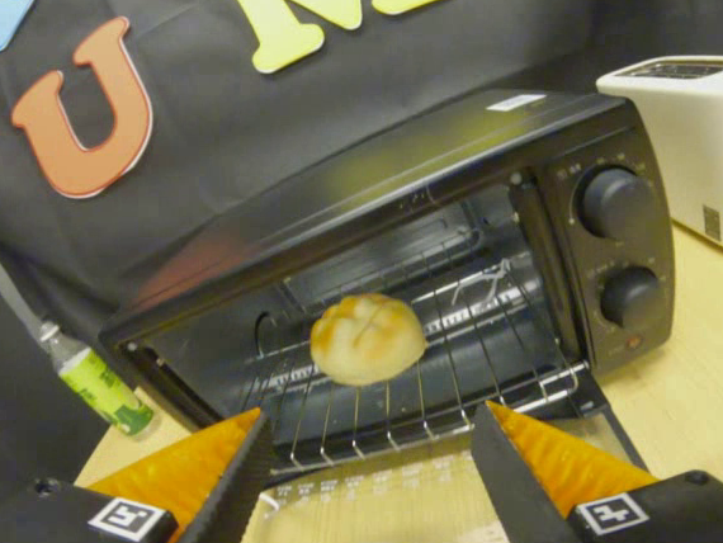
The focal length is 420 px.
Seen from the camera, does reaching the white toaster seen at 708,160 from its right put the hand between the green-labelled bottle seen at 83,369 and the white toaster seen at 708,160?

No.

If I tell you to grab whichever is farther right in the image, which do you take, the green-labelled bottle seen at 83,369 or the black toaster oven seen at 459,230?

The black toaster oven.

If x increases rightward in the image, is the image x of the round golden bread roll seen at 369,344 minus the image x of the white toaster seen at 708,160 negative or positive?

Negative.

